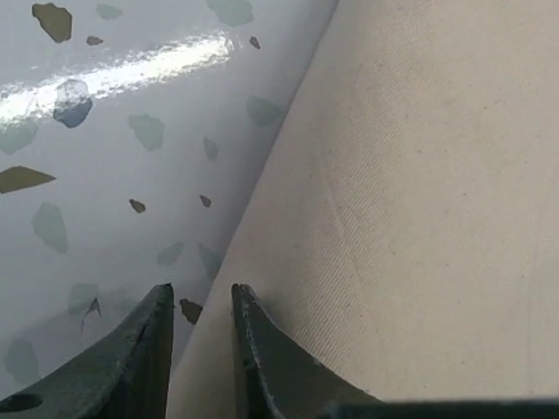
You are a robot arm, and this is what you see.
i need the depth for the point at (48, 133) 160 mm
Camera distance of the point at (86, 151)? 166 mm
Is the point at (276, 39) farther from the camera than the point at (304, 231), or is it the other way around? The point at (276, 39)
